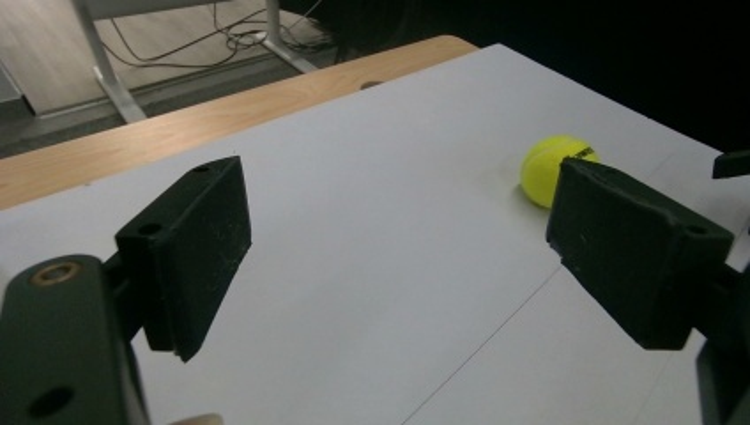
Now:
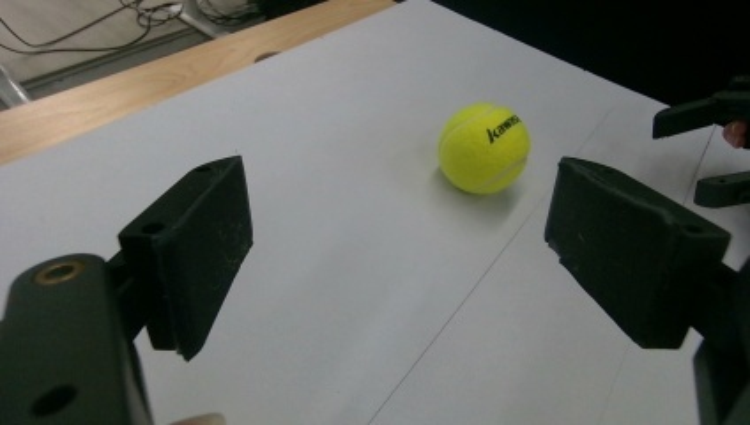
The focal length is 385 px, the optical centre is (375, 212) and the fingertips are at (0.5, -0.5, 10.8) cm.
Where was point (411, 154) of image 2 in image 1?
[494, 174]
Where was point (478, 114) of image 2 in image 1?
[560, 142]
